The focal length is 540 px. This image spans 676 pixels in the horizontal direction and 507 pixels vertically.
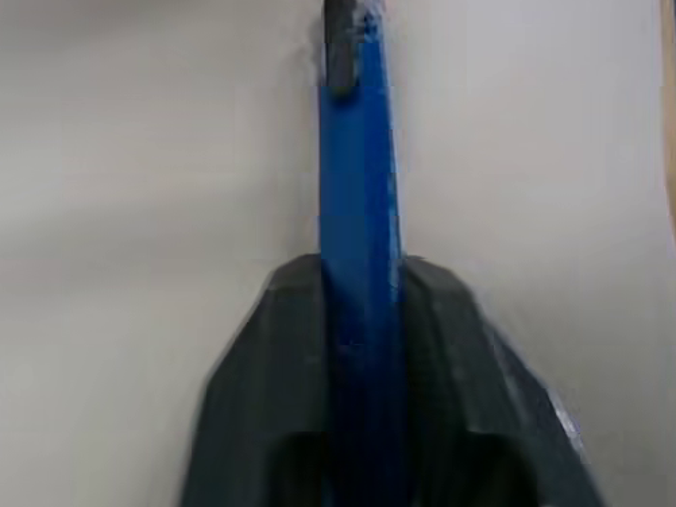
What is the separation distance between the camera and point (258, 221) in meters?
0.103

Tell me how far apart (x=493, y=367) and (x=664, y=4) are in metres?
0.123

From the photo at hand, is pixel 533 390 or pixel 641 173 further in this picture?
pixel 641 173

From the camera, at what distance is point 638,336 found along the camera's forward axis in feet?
0.319

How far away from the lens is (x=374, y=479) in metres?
0.075

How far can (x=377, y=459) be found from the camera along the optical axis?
0.247 ft

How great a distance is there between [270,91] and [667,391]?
0.317 ft

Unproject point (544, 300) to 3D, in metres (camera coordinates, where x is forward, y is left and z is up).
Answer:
(0.098, -0.038, -0.008)

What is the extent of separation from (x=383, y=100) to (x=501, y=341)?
0.054m

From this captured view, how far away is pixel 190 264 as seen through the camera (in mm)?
100

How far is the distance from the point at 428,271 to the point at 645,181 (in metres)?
0.060

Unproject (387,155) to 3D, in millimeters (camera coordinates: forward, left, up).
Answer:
(98, -9, 18)

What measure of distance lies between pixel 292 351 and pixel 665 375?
0.070 meters

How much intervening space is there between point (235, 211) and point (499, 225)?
2.03 inches

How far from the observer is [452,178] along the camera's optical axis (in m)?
0.108

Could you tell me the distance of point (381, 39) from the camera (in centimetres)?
10.7

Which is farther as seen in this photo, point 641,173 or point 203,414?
point 641,173

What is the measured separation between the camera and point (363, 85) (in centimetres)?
10.1

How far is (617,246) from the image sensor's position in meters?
0.104

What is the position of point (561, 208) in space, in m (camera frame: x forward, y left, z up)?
(0.107, -0.045, 0.009)

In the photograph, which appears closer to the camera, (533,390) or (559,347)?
(533,390)
